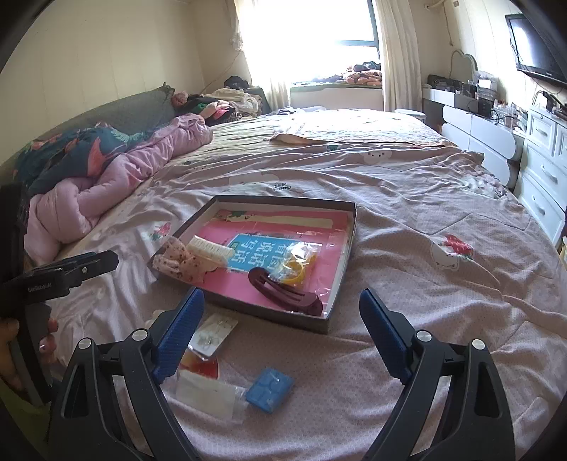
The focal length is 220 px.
Operator: Compute the depth of the blue box at (x=270, y=389) in camera coordinates. Roughly is fine.
Robot: 16 cm
Operator: Compute the depth of the packet at (x=209, y=394) in camera coordinates. Roughly is fine.
Robot: 17 cm
Operator: Compute the depth of the spot at pixel (x=166, y=218) in camera coordinates. Roughly is fine.
Robot: 49 cm
Operator: Compute the depth of the spot at pixel (x=312, y=63) in camera coordinates. Roughly is fine.
Robot: 223 cm
Operator: Compute the depth of the spot at pixel (x=158, y=111) in camera coordinates. Roughly is fine.
Robot: 162 cm
Operator: Compute the depth of the spot at pixel (x=379, y=66) in camera coordinates. Roughly is fine.
Robot: 195 cm
Operator: How far does the spot at pixel (x=379, y=66) sit from the spot at pixel (x=110, y=161)? Roughly is fine.
Robot: 296 cm
Operator: Which is more close to camera, the spot at pixel (x=110, y=161) or the spot at pixel (x=150, y=71)?
Robot: The spot at pixel (x=110, y=161)
